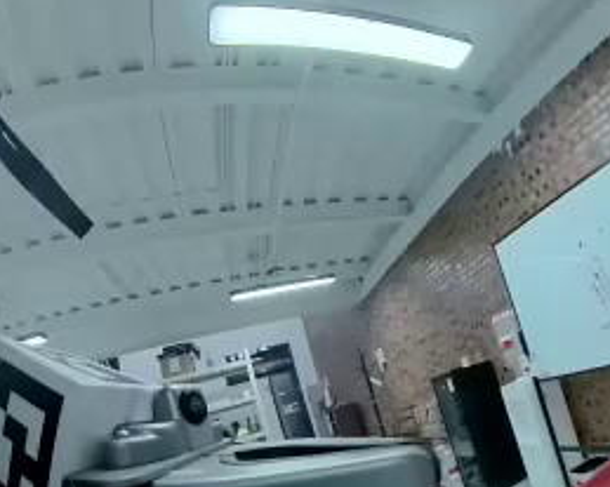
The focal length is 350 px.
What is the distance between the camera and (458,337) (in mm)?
2940

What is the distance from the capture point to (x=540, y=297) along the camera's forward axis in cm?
160.0

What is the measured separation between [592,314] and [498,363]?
1327mm

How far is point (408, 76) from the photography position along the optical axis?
2432 millimetres

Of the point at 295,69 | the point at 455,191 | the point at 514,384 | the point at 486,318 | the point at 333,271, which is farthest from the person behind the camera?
the point at 333,271

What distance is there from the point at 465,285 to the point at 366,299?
2651mm

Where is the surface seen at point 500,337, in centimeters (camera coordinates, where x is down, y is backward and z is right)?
(60.1, -203.0, 124.0)

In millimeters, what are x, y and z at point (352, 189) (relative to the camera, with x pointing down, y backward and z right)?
(-527, -3585, 433)

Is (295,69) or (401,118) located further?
(401,118)

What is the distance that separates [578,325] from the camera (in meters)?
1.342

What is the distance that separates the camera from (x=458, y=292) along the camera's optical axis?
2.907 metres

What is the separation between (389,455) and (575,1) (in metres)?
2.625

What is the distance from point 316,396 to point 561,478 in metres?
4.030

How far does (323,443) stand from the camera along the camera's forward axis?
0.148 m

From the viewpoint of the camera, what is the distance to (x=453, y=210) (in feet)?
9.625

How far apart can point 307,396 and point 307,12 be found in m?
4.786

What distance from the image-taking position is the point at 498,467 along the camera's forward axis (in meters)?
2.109

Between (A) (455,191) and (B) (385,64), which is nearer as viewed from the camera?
(B) (385,64)

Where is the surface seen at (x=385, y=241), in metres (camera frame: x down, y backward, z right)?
(-0.046, -4.559, 0.983)

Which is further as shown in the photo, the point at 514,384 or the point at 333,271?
the point at 333,271

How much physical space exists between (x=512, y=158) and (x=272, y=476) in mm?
2609

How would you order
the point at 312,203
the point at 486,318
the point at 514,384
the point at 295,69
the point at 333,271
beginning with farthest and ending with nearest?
the point at 333,271 > the point at 312,203 > the point at 486,318 > the point at 295,69 > the point at 514,384

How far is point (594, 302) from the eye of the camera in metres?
1.246
